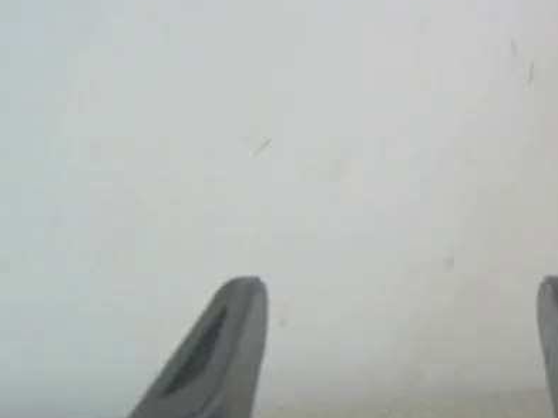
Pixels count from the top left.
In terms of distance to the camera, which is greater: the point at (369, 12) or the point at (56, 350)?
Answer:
The point at (56, 350)
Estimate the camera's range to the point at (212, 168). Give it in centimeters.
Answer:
46.2 centimeters
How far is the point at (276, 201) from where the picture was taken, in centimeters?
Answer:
47.7 centimeters
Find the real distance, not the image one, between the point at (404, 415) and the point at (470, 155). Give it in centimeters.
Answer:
18.6 centimeters
